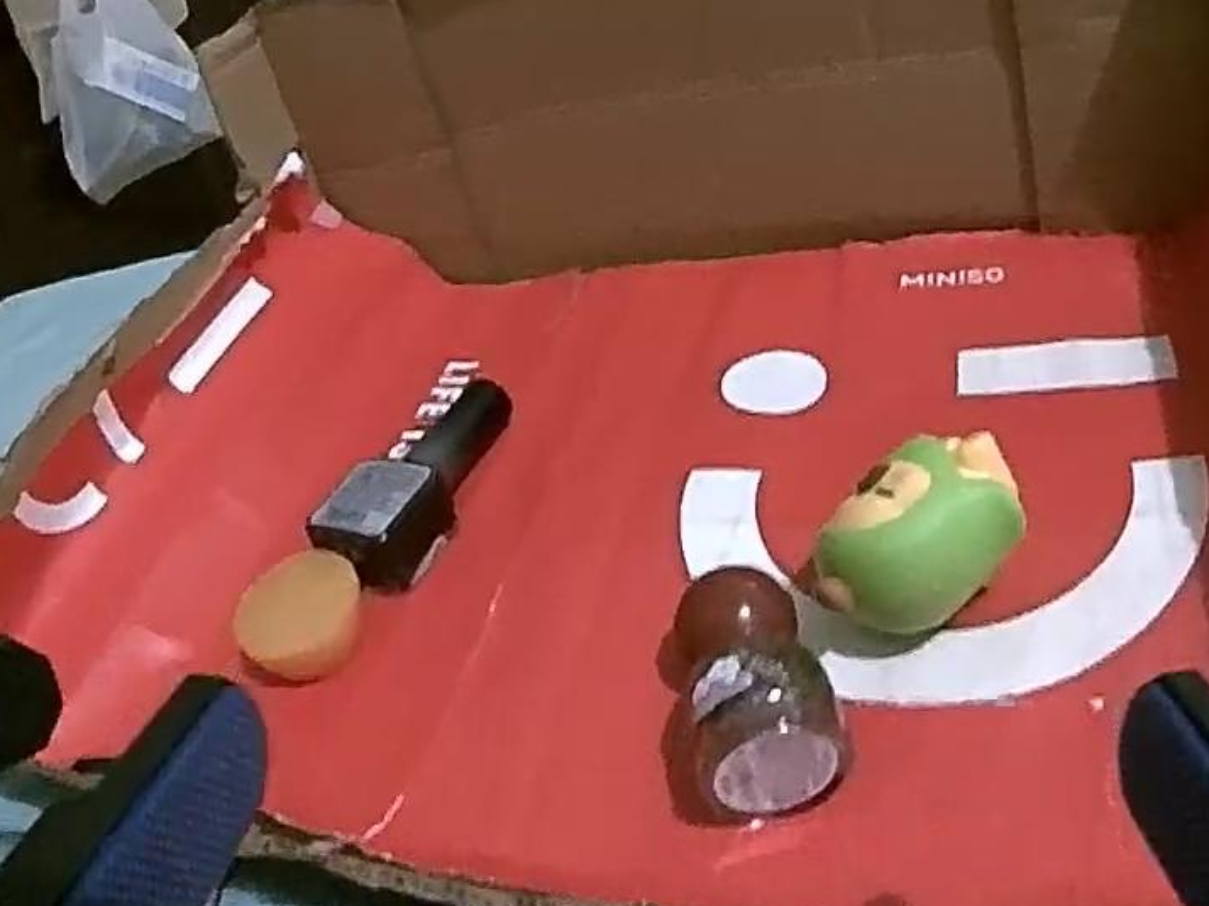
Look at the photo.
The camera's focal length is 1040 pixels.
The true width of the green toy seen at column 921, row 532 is 4.8 centimeters.
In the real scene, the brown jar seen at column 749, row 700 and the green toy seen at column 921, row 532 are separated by 4.9 centimeters, point to point.
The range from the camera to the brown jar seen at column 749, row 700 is 18.7 centimeters.
